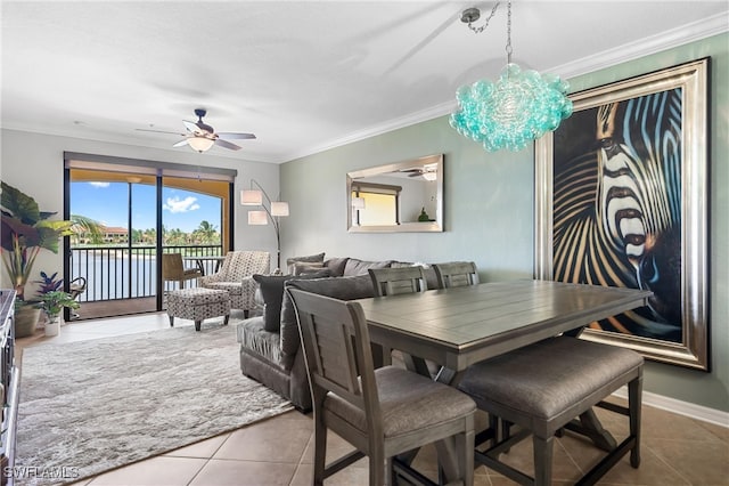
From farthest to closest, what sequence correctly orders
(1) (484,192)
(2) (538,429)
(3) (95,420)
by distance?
(1) (484,192) → (3) (95,420) → (2) (538,429)

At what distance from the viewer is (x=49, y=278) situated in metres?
4.75

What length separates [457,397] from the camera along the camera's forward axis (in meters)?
1.47

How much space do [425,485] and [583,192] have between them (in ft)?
8.15

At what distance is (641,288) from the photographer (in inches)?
107

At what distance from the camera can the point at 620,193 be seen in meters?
2.83

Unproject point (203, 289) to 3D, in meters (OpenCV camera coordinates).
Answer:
(-2.11, 0.60, 5.08)

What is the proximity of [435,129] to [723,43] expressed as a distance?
7.67 feet

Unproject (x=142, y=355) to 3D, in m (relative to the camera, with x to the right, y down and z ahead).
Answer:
(-2.13, 1.08, 3.74)

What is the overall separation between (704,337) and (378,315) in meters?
2.25

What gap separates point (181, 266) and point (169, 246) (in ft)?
3.24

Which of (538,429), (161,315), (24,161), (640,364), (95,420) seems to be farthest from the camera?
(161,315)

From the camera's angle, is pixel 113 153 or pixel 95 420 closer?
pixel 95 420

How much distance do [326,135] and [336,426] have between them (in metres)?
4.49

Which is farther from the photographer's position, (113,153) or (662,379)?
(113,153)

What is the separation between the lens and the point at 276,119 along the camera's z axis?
4613mm

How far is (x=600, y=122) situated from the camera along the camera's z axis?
9.61 ft

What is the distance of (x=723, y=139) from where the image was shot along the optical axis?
7.85 ft

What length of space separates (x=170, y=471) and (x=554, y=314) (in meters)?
1.99

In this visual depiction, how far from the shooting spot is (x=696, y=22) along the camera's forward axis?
247 centimetres

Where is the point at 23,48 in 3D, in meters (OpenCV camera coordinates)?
(-2.46, -1.40, 2.81)

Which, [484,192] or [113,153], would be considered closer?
[484,192]

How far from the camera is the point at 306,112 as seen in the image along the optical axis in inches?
171
